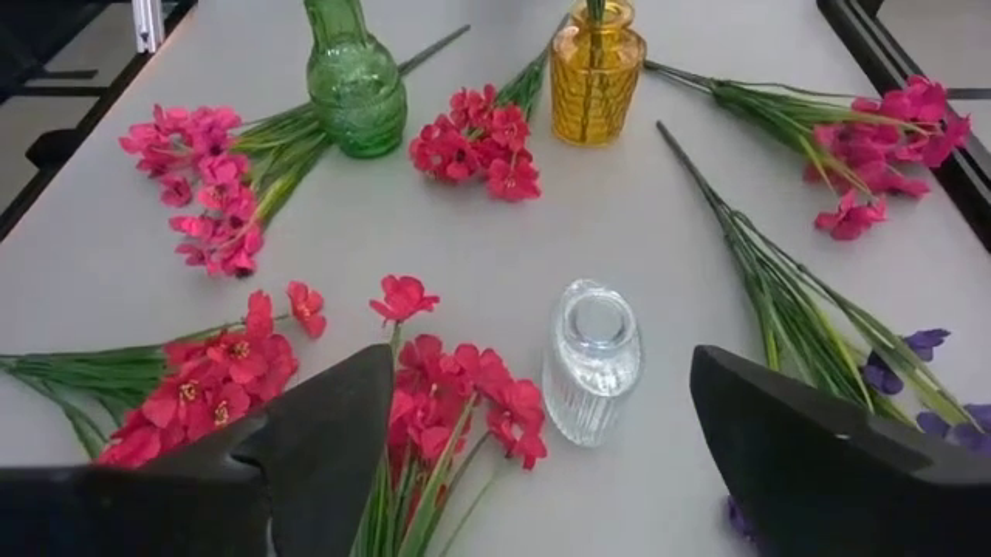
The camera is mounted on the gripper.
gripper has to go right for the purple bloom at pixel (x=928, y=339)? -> yes
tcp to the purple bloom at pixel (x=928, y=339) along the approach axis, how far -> about 0.149 m
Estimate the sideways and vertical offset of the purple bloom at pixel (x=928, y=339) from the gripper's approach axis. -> right by 0.226 m and down by 0.070 m
